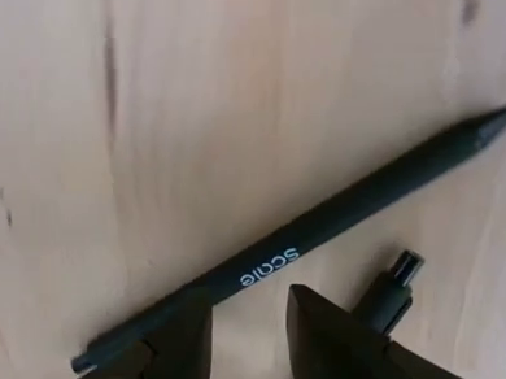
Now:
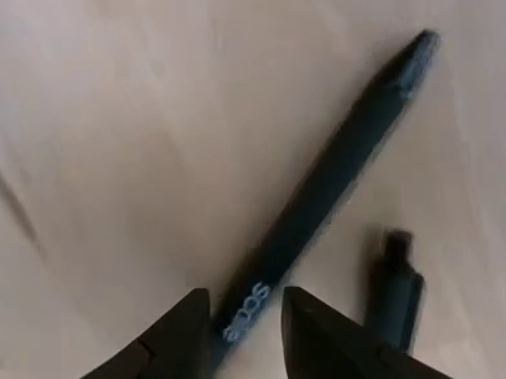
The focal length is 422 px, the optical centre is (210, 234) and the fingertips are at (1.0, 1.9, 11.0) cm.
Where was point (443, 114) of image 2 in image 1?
[490, 174]
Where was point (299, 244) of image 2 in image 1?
[329, 232]
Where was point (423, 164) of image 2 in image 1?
[455, 207]
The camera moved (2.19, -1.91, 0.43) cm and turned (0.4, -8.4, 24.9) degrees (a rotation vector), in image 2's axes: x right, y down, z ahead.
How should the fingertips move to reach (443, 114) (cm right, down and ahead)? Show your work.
Match in image 1: (490, 174)
Lens distortion: small
Corrected for the turn = (490, 174) rotated by (-0.4, 8.4, -24.9) degrees = (527, 32)
Shift in x = 527 - 443 = 84 px
Pixels from centre = 527 - 210 = 317 px
Depth = (focal length * move right - pixels from centre * move ahead) / shift = (422 * 2.19 - 317 * 0.43) / 84 = (924.18 - 136.31) / 84 = 787.87 / 84 = 9.4 cm
Right of the camera = (x - centre x) * depth / focal length = (443 - 210) * 9.4 / 422 = 5.2 cm
Down from the camera = (y - centre y) * depth / focal length = (114 - 234) * 9.4 / 422 = -2.7 cm
Offset = (right, down, depth) - fingertips = (5.2, -2.7, 9.4) - (1.0, 1.9, 11.0) = (4.2, -4.6, -1.6) cm
Between the fingers? no
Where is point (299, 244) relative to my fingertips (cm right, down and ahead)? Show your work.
Match in image 1: (329, 232)
Lens distortion: small
Corrected for the turn = (329, 232) rotated by (-0.4, 8.4, -24.9) degrees = (385, 169)
Shift in x = 385 - 299 = 86 px
Pixels from centre = 385 - 210 = 175 px
Depth = (focal length * move right - pixels from centre * move ahead) / shift = (422 * 2.19 - 175 * 0.43) / 86 = (924.18 - 75.25) / 86 = 848.93 / 86 = 9.9 cm
Right of the camera = (x - centre x) * depth / focal length = (299 - 210) * 9.9 / 422 = 2.1 cm
Down from the camera = (y - centre y) * depth / focal length = (244 - 234) * 9.9 / 422 = 0.2 cm
Offset = (right, down, depth) - fingertips = (2.1, 0.2, 9.9) - (1.0, 1.9, 11.0) = (1.1, -1.7, -1.1) cm
Between the fingers? no
